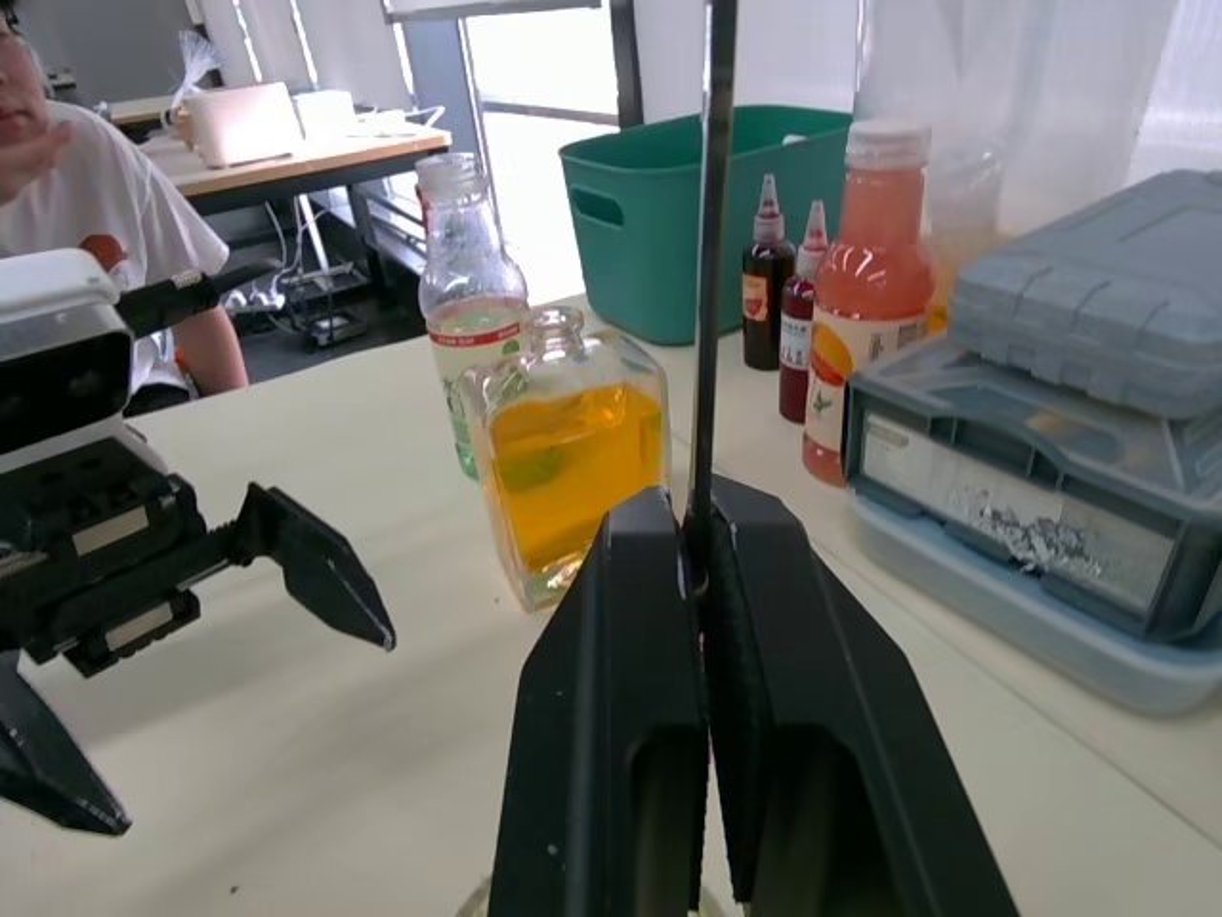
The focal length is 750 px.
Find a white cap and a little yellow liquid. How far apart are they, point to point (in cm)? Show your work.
White cap: at (881, 144), depth ≈ 36.3 cm
Little yellow liquid: at (579, 453), depth ≈ 34.2 cm
Difference across the image ≈ 21.1 cm
Depth difference = 36.3 − 34.2 = 2.1 cm
Total distance = √(difference across the image² + depth difference²) = √(21.1² + 2.1²) = 21.2 cm
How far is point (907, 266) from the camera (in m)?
0.378
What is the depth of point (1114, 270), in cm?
32.2
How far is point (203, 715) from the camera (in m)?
0.326
